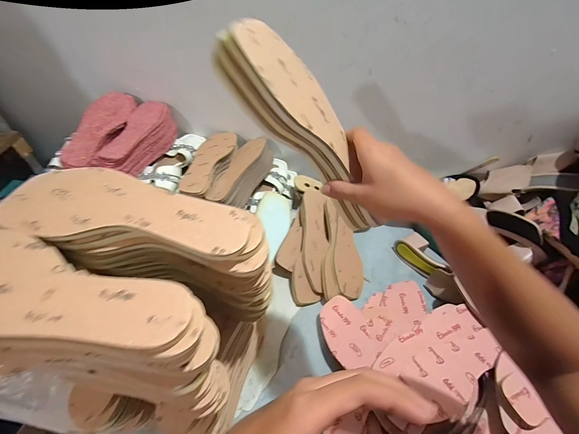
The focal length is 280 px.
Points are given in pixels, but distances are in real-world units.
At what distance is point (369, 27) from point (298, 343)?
0.633m

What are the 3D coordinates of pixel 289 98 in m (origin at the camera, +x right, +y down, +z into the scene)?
(-0.001, -0.103, 0.246)

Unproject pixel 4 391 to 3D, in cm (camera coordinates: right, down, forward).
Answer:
(-36.3, 22.3, 34.6)

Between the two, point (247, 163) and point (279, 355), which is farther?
point (247, 163)

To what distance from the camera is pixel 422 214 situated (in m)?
0.242

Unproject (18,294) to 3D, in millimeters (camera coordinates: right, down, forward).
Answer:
(-203, 58, 203)

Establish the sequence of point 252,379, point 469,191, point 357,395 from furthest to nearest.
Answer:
point 469,191 > point 252,379 > point 357,395

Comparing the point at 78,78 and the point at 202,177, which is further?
the point at 78,78

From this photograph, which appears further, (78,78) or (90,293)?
(78,78)

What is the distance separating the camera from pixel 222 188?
2.127ft

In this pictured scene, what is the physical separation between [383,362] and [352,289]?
179mm

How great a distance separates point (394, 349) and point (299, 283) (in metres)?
0.220

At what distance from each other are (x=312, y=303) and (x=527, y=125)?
603 millimetres

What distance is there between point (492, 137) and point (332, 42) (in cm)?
43.2

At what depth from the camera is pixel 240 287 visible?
27.9cm

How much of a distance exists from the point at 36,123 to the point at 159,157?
0.552 m

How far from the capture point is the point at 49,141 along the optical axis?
37.56 inches

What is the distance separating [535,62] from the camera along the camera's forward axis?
0.588m

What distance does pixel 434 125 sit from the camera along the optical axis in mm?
704

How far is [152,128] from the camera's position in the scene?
0.669 metres

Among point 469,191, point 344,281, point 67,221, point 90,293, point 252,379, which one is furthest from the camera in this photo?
point 469,191

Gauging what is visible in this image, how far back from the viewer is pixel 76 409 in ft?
1.054

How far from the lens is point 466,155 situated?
71.4 centimetres
